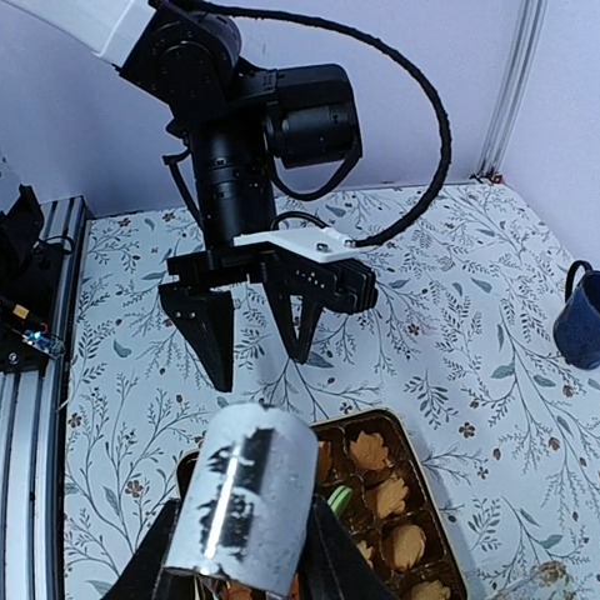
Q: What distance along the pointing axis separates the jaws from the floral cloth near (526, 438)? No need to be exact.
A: 19 cm
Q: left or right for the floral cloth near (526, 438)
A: right
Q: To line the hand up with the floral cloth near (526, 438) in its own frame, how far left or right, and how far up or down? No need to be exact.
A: right by 28 cm; down by 19 cm
